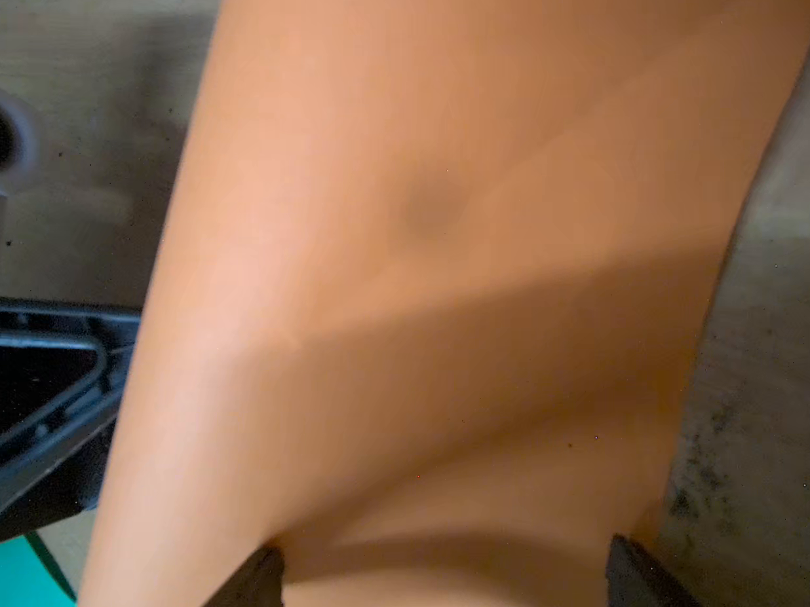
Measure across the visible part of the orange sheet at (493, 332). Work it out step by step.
True span ≈ 11.5 cm
Opposite edges: (160, 247), (685, 381)
Span in pixels = √((685 − 160)² + (381 − 247)²) = 542 px
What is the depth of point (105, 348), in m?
0.102
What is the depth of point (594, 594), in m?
0.092
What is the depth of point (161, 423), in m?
0.093
